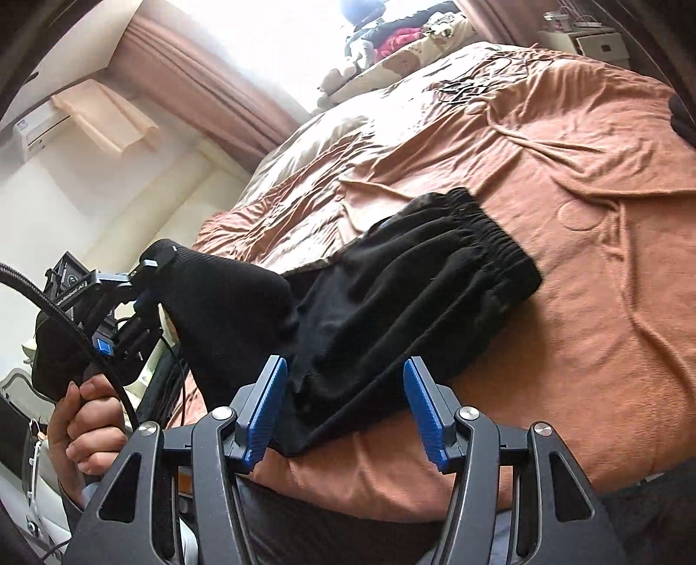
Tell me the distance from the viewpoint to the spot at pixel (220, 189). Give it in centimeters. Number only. 159.2
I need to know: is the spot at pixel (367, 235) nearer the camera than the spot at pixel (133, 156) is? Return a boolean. True
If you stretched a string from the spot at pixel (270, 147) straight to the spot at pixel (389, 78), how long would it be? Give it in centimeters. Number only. 90.2
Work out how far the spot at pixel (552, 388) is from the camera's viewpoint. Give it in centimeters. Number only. 14.2
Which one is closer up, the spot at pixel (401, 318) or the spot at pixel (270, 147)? spot at pixel (401, 318)
